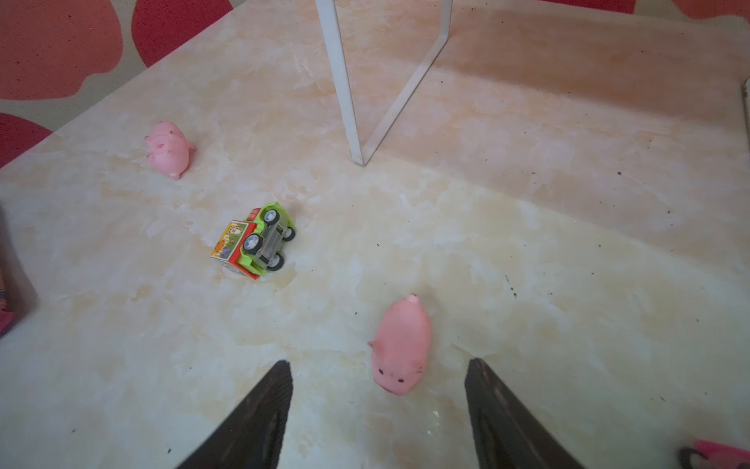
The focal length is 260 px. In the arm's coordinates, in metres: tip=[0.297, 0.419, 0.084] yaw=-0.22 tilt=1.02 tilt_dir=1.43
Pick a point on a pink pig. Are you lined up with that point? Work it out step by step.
Pink pig: pixel (399, 344)
Where the gripper would land if lowered straight down: (390, 384)
Gap right in the picture ~ 0.006 m
Gap up in the picture ~ 0.018 m
Picture right, in the arm's axes = (cos(yaw), sin(yaw)) = (cos(-0.22), sin(-0.22)) = (0.976, -0.218)
Picture up, in the arm's axes = (-sin(yaw), cos(yaw)) = (0.218, 0.976)
Move = gap right * picture right + gap up * picture up = 0.006 * (0.976, -0.218) + 0.018 * (0.218, 0.976) = (0.010, 0.016) m
New position = tip + move = (0.297, 0.419) + (0.010, 0.016) = (0.307, 0.435) m
Length of the move = sqrt(0.010**2 + 0.016**2) = 0.019 m
Lined up (within 0.02 m)? 0.019 < 0.02, so yes
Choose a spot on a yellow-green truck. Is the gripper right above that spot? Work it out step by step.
Yellow-green truck: pixel (259, 244)
Where the gripper would land if lowered straight down: (390, 384)
Gap right in the picture ~ -0.085 m
Gap up in the picture ~ 0.075 m
Picture right, in the arm's axes = (cos(yaw), sin(yaw)) = (cos(-0.22), sin(-0.22)) = (0.976, -0.218)
Picture up, in the arm's axes = (-sin(yaw), cos(yaw)) = (0.218, 0.976)
Move = gap right * picture right + gap up * picture up = -0.085 * (0.976, -0.218) + 0.075 * (0.218, 0.976) = (-0.067, 0.092) m
New position = tip + move = (0.297, 0.419) + (-0.067, 0.092) = (0.230, 0.511) m
Length of the move = sqrt((-0.067)**2 + 0.092**2) = 0.114 m
Lined up (within 0.02 m)? 0.114 >= 0.02, so no
